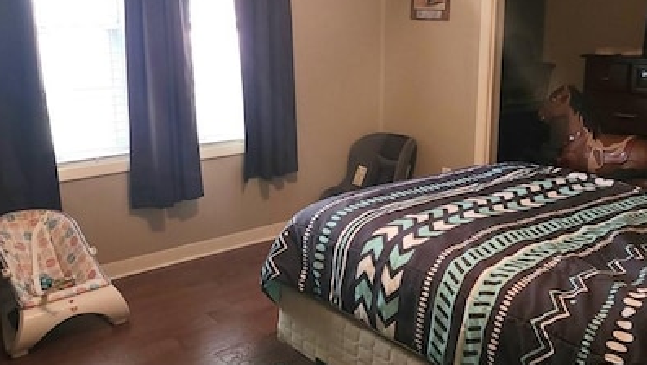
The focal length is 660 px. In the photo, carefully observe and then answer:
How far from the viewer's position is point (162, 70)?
3.32 m

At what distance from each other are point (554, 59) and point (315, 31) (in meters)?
2.31

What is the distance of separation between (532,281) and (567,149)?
7.94 feet

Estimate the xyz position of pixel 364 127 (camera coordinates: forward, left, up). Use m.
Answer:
(4.42, -0.27, 0.37)

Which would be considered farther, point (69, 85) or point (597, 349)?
point (69, 85)

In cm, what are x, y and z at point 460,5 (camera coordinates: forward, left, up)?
(383, -79, 103)

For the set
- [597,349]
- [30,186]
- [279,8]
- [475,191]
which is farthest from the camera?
[279,8]

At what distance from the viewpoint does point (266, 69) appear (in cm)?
372

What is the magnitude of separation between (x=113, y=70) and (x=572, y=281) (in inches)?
97.5

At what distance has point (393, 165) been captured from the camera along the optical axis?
420 cm

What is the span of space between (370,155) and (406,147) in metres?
0.27

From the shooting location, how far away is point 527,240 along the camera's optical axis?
206 cm

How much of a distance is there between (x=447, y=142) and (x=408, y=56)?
611mm

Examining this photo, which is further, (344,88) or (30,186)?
(344,88)

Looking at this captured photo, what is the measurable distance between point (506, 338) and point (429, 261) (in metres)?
0.34

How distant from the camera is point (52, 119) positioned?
319 cm

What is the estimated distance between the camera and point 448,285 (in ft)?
6.13

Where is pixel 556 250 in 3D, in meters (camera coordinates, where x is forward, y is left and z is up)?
(1.99, -0.69, -0.20)

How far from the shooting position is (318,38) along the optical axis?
4030 millimetres

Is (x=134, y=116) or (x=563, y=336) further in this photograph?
(x=134, y=116)

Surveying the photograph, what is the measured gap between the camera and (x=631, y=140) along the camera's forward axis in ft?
12.4

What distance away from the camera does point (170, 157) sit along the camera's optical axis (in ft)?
11.3

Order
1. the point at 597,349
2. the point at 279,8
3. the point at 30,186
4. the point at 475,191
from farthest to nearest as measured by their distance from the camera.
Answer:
the point at 279,8 → the point at 30,186 → the point at 475,191 → the point at 597,349
